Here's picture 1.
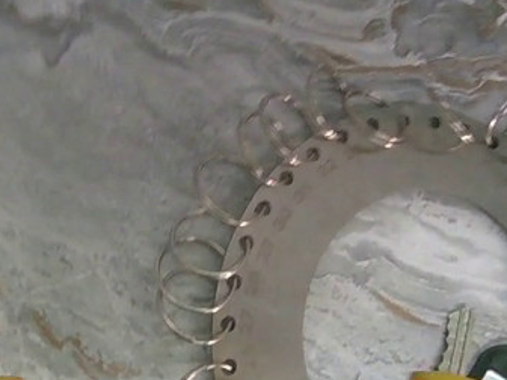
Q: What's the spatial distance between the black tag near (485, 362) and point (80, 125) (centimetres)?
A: 14.4 cm
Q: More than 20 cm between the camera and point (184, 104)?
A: no
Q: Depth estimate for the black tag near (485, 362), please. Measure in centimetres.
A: 19.2 cm
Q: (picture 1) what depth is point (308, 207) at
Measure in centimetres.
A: 18.1 cm
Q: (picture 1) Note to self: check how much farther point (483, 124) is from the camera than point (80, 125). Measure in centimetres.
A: 4.1 cm
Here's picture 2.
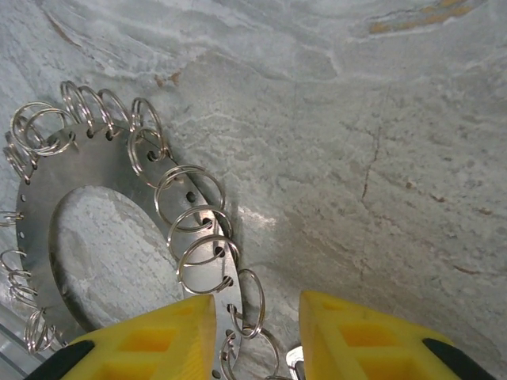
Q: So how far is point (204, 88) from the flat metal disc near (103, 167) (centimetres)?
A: 6.1 cm
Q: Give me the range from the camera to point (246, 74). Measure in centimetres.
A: 9.7 cm
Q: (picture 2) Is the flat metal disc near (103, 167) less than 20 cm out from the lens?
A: yes
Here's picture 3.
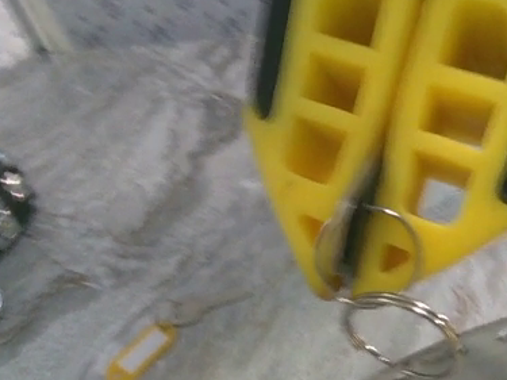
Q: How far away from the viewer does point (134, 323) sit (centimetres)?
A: 34.5 cm
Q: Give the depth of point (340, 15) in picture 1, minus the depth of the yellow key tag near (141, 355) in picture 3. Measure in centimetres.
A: -12.9 cm
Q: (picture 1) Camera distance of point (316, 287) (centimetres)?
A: 17.9 cm
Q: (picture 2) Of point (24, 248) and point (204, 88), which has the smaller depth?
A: point (204, 88)
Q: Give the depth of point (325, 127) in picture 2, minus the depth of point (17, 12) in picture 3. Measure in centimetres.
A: -75.2 cm
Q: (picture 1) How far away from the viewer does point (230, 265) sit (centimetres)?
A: 17.2 cm
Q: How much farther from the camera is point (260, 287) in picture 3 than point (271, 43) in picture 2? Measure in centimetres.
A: 24.9 cm
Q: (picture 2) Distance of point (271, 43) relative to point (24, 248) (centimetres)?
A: 17.5 cm
